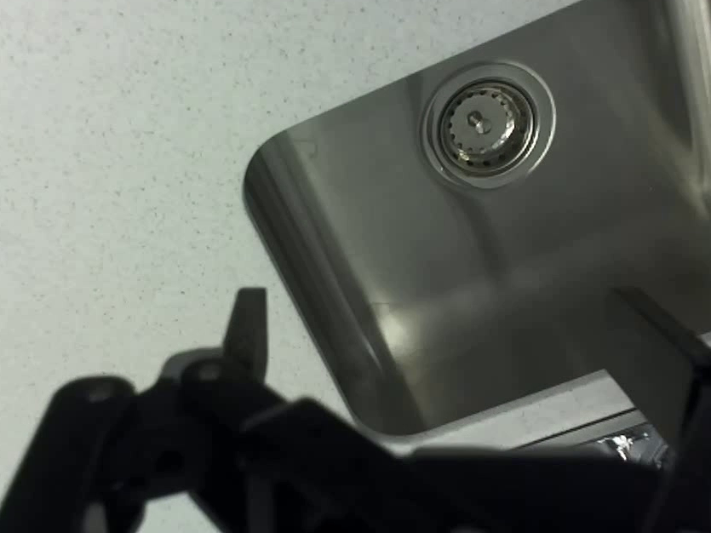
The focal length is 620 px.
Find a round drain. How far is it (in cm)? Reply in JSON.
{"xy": [487, 138], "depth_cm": 56.8}
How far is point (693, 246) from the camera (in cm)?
57.3
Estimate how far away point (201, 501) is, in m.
0.115
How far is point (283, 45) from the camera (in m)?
0.368
